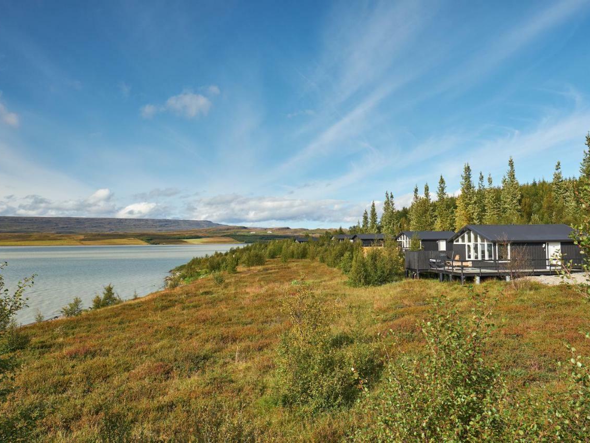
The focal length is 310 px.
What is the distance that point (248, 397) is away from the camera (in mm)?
10737

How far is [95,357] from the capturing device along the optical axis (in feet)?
51.2

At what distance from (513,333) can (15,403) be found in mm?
19984

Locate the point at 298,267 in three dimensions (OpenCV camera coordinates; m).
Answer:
(0.63, 8.63, 57.17)

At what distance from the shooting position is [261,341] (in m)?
16.9

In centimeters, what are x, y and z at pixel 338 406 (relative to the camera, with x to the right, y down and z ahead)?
(135, 579, 964)

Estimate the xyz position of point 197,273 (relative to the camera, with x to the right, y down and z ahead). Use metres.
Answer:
(-17.63, 9.60, 56.41)

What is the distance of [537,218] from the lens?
66370 millimetres

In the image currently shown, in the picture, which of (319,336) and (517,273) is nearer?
(319,336)

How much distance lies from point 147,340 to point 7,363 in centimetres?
1392

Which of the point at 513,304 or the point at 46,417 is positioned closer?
the point at 46,417

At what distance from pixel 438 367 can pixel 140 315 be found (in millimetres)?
25254

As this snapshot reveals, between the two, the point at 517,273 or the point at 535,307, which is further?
the point at 517,273

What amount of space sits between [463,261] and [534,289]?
246 inches

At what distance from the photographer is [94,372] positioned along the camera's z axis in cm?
1363

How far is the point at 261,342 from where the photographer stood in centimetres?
1671

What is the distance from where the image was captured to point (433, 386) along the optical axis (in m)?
4.63

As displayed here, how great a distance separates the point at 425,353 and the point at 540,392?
7.16 metres

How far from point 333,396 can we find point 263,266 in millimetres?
52015

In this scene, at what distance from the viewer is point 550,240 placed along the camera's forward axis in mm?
30537

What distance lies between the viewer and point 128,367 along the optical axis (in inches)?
558

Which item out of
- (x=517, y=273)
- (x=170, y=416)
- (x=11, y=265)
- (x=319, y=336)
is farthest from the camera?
(x=11, y=265)

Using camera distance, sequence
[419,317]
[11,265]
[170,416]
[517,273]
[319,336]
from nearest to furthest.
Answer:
[170,416] < [319,336] < [419,317] < [517,273] < [11,265]
